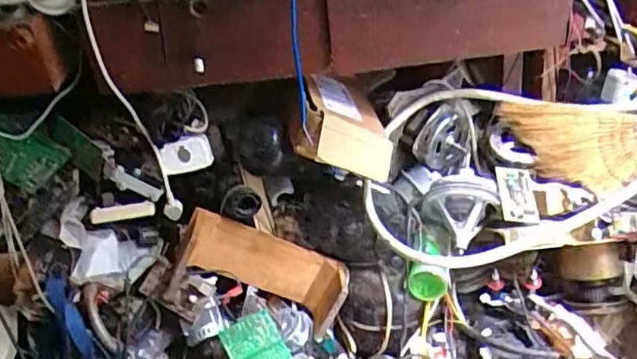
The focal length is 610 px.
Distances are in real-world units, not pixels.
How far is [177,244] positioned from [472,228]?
0.55 metres

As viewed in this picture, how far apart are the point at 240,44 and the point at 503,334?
682 millimetres

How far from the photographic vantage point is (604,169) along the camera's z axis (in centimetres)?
109.9

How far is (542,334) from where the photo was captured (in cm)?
108.6

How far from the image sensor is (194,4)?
37.21 inches

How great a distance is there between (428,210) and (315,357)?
0.34 metres

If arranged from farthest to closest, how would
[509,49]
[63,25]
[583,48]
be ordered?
[583,48] > [509,49] > [63,25]

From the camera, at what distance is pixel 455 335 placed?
1119 mm

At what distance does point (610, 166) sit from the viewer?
1.11 metres

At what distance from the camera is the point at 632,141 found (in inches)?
43.45

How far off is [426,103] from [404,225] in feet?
0.81

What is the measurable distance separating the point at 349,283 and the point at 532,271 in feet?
1.08

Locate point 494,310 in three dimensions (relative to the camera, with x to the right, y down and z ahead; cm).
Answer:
(33.1, 24.7, 113.7)

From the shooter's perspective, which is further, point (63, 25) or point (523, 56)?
point (523, 56)

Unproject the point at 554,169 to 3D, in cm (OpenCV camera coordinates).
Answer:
(42.5, -1.8, 109.7)

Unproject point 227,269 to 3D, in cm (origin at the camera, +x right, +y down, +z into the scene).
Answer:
(-16.9, 16.8, 112.1)

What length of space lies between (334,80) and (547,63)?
0.39 m

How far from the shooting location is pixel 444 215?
110.1 centimetres

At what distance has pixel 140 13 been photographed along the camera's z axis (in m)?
0.93

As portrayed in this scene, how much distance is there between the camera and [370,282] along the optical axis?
43.97 inches

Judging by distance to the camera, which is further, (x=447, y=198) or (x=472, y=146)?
(x=472, y=146)

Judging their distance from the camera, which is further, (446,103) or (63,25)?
(446,103)

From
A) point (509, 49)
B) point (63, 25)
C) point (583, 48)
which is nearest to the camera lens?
point (63, 25)
